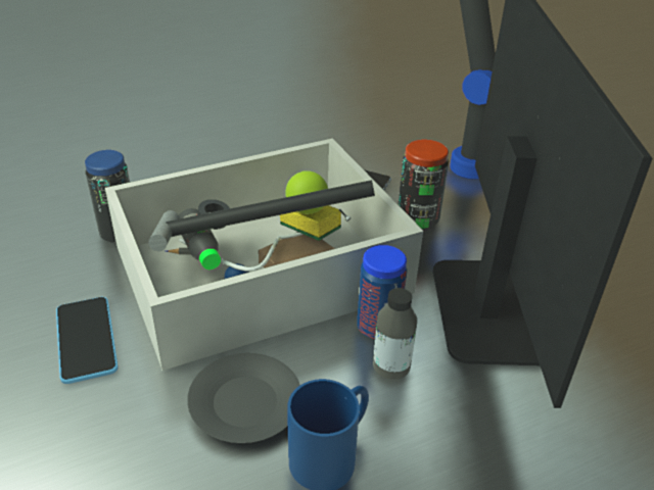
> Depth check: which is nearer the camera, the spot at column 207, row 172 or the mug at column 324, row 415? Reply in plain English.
Of the spot at column 207, row 172 and the mug at column 324, row 415, the one in front from the camera's view is the mug at column 324, row 415.
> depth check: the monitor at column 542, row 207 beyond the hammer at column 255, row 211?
no
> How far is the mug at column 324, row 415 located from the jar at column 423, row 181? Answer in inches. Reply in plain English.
A straight line from the mug at column 324, row 415 to the jar at column 423, row 181 would be 18.5 in long.
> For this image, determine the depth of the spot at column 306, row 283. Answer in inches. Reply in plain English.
Looking through the camera, the spot at column 306, row 283 is about 37.2 in away.
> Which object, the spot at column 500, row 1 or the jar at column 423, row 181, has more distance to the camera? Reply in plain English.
Ranking the spot at column 500, row 1 and the jar at column 423, row 181 by depth, the farther comes out as the spot at column 500, row 1.
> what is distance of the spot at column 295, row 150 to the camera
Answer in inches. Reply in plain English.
In camera coordinates, the spot at column 295, row 150 has a depth of 45.9 in.
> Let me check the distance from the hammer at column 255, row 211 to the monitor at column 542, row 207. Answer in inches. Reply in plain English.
The real-world distance between the hammer at column 255, row 211 and the monitor at column 542, row 207 is approximately 16.0 in.
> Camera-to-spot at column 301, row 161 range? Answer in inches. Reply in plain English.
From the lens, the spot at column 301, row 161 is about 46.6 in away.
